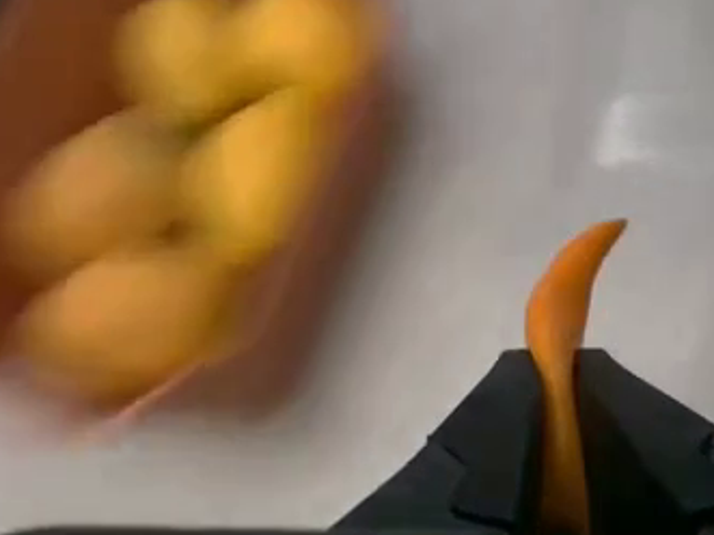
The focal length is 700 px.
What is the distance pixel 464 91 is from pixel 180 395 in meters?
0.169

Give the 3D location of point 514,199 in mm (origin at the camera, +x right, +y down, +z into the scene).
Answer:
(62, -27, 270)

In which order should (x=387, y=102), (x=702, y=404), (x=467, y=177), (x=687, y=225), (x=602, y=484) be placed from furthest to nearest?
(x=387, y=102) → (x=467, y=177) → (x=687, y=225) → (x=702, y=404) → (x=602, y=484)

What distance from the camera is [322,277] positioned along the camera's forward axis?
0.289 m

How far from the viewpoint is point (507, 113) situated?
11.24 inches

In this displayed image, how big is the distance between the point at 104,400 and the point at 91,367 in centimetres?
1.2

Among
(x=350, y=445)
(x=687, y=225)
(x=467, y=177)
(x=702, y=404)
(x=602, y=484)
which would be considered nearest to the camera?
(x=602, y=484)

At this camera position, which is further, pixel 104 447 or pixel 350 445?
pixel 104 447

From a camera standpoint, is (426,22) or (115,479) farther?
(426,22)

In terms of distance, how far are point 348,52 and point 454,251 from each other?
3.40 inches

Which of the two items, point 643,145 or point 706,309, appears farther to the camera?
point 643,145

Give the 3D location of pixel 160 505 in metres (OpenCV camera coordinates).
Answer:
(-0.073, 0.091, 0.282)

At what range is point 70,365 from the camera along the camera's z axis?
0.250 metres

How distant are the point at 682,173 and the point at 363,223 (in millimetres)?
128

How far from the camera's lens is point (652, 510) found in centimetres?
6.3

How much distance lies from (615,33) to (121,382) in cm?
23.1

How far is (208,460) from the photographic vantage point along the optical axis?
28.1 centimetres

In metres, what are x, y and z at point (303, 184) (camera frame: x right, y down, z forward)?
(-0.018, -0.030, 0.259)

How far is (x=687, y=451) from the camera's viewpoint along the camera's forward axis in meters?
0.067

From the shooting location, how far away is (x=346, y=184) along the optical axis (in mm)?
281

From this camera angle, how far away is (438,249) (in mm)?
275

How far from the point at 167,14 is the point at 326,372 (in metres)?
0.162

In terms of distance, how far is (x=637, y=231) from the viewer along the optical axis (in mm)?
245
